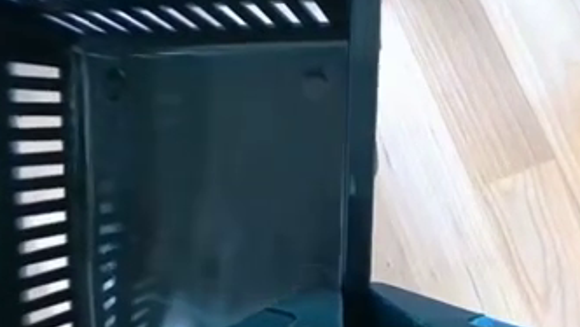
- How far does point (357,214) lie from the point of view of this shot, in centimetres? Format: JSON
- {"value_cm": 10.5}
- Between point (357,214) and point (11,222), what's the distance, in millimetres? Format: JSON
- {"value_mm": 115}
